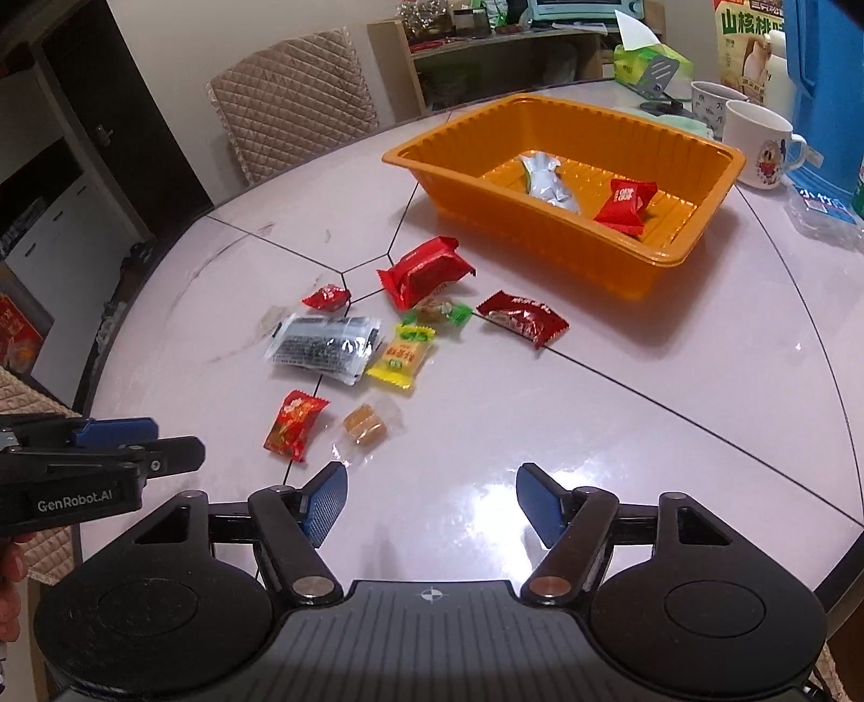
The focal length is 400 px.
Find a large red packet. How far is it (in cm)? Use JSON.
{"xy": [424, 270], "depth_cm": 28.2}
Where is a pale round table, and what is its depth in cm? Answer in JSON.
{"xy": [621, 411], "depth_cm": 21.7}
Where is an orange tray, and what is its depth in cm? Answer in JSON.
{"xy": [540, 238], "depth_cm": 28.1}
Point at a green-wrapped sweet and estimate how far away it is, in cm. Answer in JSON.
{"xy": [440, 312], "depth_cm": 26.7}
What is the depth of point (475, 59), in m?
1.116
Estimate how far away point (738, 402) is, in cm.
19.7
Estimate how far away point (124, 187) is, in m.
2.103
